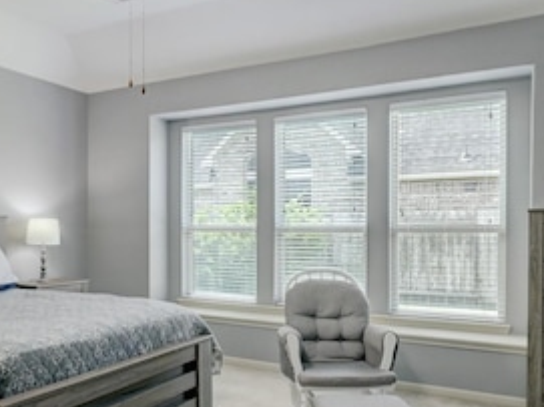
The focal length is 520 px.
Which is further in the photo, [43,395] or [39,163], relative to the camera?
[39,163]

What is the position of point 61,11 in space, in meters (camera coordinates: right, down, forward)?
(-1.87, -1.68, 4.62)

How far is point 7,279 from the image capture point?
417cm

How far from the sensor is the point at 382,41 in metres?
4.36

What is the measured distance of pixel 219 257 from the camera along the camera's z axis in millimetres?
5393

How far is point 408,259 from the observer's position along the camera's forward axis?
15.0 ft

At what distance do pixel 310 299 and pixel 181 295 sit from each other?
2.23 metres

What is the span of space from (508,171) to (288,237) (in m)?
1.97

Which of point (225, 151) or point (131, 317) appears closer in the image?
point (131, 317)

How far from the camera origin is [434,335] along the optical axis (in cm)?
410

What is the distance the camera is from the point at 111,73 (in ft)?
17.8

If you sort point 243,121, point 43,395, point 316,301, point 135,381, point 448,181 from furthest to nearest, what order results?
point 243,121
point 448,181
point 316,301
point 135,381
point 43,395

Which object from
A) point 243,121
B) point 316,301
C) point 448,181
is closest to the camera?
point 316,301

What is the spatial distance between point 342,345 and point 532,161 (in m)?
1.88

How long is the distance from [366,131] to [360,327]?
73.5 inches

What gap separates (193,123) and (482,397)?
370cm

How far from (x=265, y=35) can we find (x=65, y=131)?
2.43 metres

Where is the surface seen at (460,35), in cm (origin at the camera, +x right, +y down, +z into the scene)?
(139, -124, 409)

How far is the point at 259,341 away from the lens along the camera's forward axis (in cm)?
477

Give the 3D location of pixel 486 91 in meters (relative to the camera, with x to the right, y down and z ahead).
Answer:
(1.66, -0.86, 4.27)

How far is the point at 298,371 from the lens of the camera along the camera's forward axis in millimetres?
3142

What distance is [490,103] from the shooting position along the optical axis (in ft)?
14.1
